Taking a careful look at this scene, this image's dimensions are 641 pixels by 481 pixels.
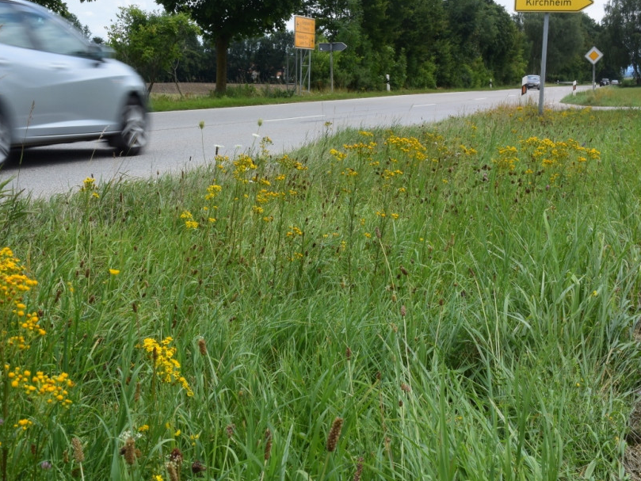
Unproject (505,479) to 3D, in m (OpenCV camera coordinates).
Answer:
(0.47, 0.60, 1.97)

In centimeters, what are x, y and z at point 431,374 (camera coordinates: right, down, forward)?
(38, 46, 265)

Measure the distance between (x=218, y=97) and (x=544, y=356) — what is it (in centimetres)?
2470

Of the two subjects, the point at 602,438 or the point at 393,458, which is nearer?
the point at 393,458

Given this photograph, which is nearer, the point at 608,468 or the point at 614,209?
the point at 608,468

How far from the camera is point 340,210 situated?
501 centimetres

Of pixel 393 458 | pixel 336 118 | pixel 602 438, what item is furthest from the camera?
pixel 336 118

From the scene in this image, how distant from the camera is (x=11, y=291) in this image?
5.85 feet

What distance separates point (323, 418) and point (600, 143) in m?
7.54

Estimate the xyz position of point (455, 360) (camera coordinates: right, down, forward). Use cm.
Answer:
(53, 47, 307)

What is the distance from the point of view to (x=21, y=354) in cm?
228

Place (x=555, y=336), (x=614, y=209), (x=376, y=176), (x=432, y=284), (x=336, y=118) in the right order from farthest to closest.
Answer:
(x=336, y=118) → (x=376, y=176) → (x=614, y=209) → (x=432, y=284) → (x=555, y=336)

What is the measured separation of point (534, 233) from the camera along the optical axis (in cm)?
417

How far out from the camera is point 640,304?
3.66m

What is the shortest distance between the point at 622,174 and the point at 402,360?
432 centimetres

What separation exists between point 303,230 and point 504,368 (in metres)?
1.56

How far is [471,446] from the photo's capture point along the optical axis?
2199 millimetres

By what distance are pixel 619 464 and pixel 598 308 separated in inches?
42.7

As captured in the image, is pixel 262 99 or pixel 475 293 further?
pixel 262 99

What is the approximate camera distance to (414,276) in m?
3.70

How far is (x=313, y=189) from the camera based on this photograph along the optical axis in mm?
5625

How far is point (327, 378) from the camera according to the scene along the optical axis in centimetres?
247

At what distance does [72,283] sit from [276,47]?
45.2 metres
